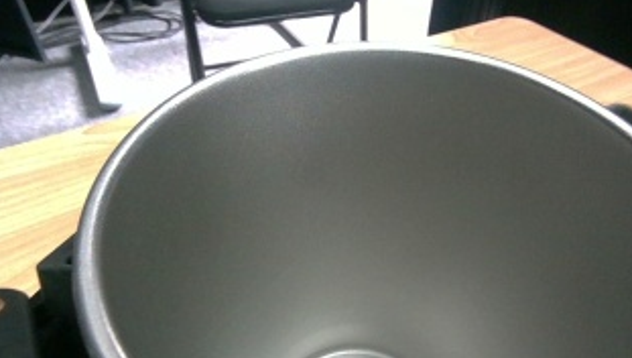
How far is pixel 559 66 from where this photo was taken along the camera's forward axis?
0.429 m

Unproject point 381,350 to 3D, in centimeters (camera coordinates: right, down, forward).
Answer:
(1.9, 5.0, 12.6)

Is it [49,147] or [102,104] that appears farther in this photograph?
[102,104]

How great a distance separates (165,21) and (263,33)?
415 millimetres

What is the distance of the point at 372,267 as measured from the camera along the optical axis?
0.394 ft

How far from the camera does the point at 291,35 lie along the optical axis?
1804mm

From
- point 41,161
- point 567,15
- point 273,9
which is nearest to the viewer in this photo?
point 41,161

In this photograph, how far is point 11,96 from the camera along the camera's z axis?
57.94 inches

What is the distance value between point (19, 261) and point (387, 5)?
78.66 inches

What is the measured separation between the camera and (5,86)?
1517mm

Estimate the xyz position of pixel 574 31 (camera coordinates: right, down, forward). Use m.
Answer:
(0.763, -0.436, 1.276)

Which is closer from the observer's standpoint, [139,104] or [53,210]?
[53,210]

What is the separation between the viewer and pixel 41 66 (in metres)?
1.616

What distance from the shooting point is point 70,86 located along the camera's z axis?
152.5 centimetres

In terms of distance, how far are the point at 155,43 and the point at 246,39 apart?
353mm

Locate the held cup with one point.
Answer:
(417, 245)

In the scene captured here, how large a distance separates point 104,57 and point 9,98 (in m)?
0.328

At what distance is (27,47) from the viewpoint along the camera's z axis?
1.383 m
